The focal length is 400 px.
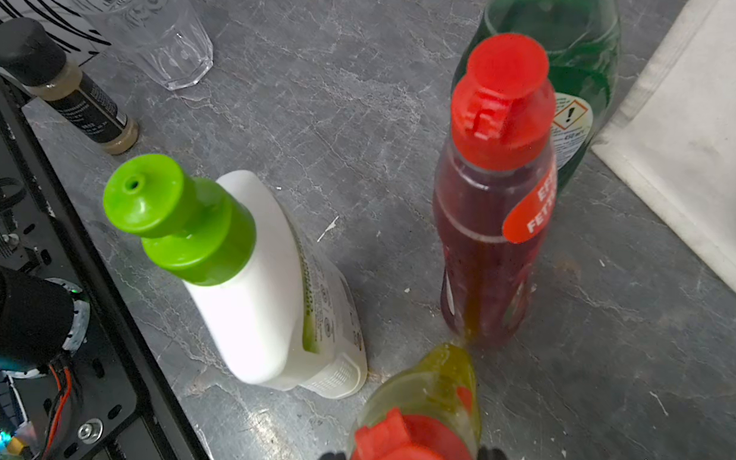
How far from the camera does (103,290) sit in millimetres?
351

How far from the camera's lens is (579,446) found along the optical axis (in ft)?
0.772

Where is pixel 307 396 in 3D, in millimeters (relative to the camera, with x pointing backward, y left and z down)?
(-284, 41, 110)

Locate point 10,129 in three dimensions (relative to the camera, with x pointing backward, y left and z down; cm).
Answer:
(-45.2, 36.0, -9.4)

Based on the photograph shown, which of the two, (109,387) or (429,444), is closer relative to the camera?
(429,444)

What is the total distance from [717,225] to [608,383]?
124 millimetres

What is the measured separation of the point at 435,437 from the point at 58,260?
0.382 m

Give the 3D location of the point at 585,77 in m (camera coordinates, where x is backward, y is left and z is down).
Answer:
(-0.184, -0.106, -0.069)

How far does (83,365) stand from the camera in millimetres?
316

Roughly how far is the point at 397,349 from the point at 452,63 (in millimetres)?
245

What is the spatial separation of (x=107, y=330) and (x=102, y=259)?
65 mm

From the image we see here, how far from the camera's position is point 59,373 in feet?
1.029

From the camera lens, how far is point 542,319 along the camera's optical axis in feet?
0.879

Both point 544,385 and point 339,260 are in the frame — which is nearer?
point 544,385

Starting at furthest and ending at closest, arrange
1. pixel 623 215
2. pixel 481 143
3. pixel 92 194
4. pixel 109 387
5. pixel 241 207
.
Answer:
pixel 92 194 > pixel 109 387 > pixel 623 215 > pixel 241 207 > pixel 481 143

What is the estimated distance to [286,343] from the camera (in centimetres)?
15.2

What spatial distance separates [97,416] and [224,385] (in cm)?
8.8

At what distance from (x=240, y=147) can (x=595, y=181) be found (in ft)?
1.002

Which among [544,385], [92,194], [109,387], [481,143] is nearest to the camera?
[481,143]

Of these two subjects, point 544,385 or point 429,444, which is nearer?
point 429,444

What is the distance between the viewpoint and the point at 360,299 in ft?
0.993

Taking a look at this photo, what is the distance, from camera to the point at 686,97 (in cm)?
22.5

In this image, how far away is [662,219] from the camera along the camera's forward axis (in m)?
0.272
